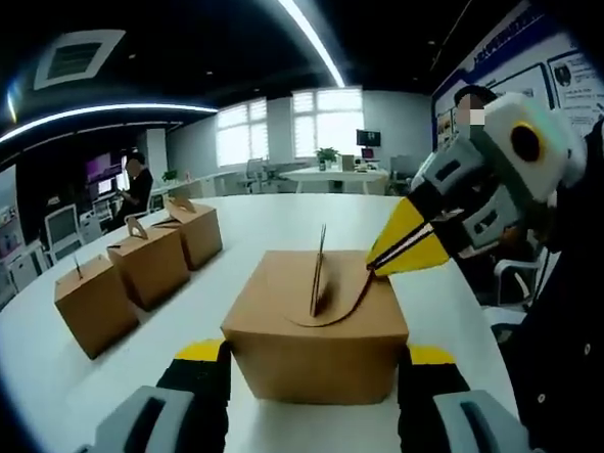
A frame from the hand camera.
Prompt: how far is it the point at [309, 165] to the paper box at [316, 326]
Give it in cm. Return JSON.
Response: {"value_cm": 492.8}

Prompt: Could you estimate how far the point at [359, 69] is from the camera, in cm? Return JSON.
Response: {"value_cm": 330.2}

Prompt: Find the distance between the point at [354, 392] and the camera. Give it in cm. Return JSON.
Response: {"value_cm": 10.5}

Prompt: Work out which of the paper box at [316, 326] and the point at [125, 251] is closer to the camera. Return JSON.
Response: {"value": "paper box at [316, 326]"}

Prompt: Depth estimate for the point at [470, 355], please. Give it in cm. Return JSON.
Response: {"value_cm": 12.8}

